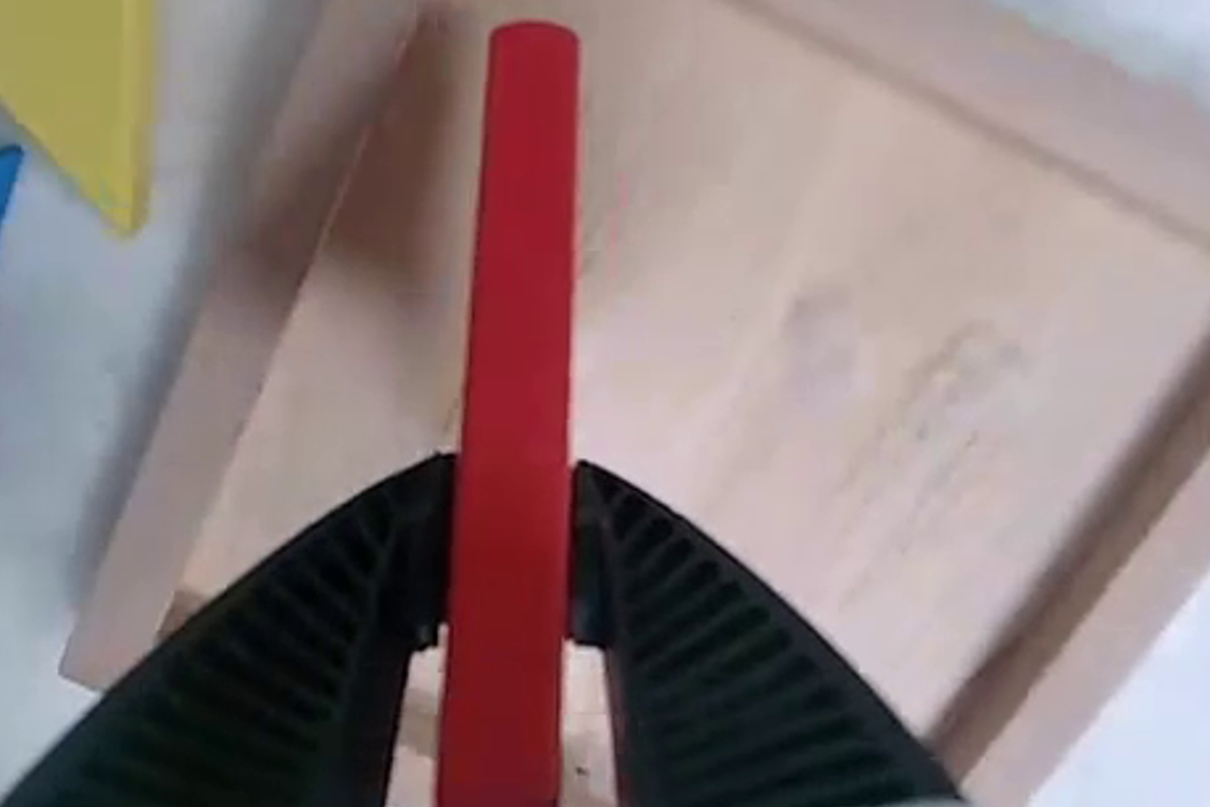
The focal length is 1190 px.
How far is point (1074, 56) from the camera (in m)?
0.118
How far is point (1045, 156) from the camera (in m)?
0.124
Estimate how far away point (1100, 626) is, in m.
0.143
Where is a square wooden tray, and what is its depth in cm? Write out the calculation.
Location: (952, 320)
Endpoints: (253, 197), (1197, 577)
Size in the image = sqrt((1197 - 253)^2 + (577 - 197)^2) = 1018 px
Real size: about 11.7 cm
Distance from the camera = focal length * real size / size in the image = 1190 * 11.7 / 1018 = 13.7 cm
